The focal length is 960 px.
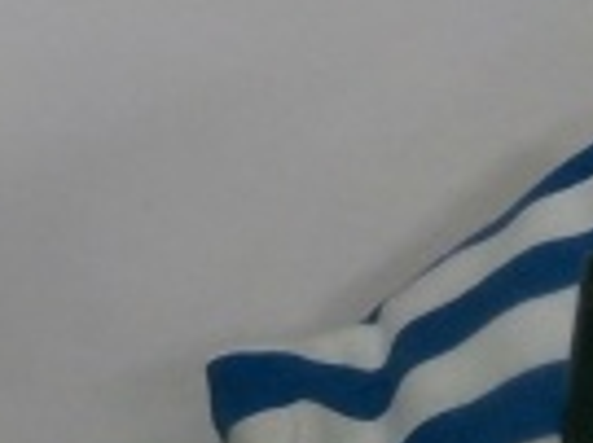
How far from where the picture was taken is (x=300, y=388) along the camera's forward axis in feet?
0.408

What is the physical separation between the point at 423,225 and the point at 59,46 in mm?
80

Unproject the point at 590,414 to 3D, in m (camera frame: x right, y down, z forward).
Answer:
(0.027, 0.018, 0.093)

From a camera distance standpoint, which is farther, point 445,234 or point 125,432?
point 445,234

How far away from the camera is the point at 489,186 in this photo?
0.179m

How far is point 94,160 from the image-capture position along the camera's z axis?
170 millimetres

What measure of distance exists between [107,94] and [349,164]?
0.156ft

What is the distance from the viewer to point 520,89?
0.646ft

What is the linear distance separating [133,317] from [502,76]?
0.093m

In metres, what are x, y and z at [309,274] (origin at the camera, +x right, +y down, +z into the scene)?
(0.002, 0.009, 0.161)

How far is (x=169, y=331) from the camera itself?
15.0 cm

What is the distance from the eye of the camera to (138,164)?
0.561ft

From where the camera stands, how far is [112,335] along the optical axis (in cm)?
14.8

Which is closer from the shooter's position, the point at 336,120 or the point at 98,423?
the point at 98,423

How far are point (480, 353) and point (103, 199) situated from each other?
0.072 metres

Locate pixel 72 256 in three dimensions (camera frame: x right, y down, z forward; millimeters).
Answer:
(-38, 6, 156)

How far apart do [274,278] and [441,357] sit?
0.125ft

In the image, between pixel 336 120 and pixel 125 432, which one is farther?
pixel 336 120

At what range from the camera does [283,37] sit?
0.647 ft

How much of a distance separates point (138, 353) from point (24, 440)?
2.3 cm

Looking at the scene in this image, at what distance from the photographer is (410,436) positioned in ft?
0.398
